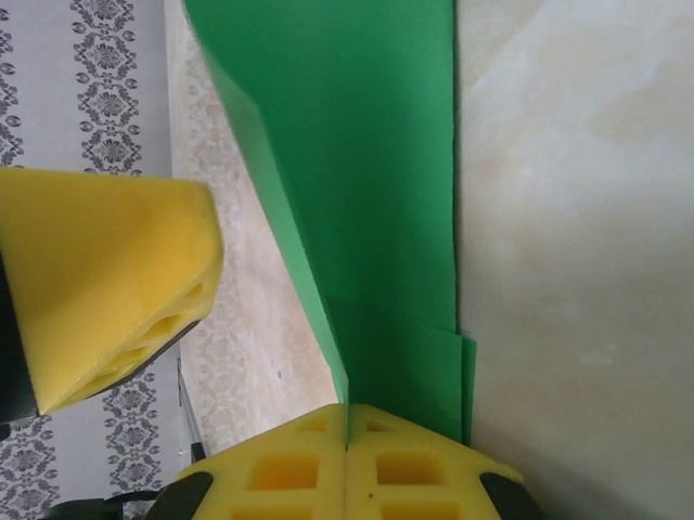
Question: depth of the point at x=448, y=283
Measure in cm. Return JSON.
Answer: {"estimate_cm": 7.8}

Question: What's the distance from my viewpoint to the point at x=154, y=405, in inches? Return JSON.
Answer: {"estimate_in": 24.2}

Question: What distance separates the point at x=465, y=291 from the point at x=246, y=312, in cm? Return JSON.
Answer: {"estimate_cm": 16.5}

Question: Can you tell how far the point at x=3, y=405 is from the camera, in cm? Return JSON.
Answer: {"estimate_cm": 8.7}

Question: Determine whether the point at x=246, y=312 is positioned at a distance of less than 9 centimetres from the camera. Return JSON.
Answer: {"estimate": false}

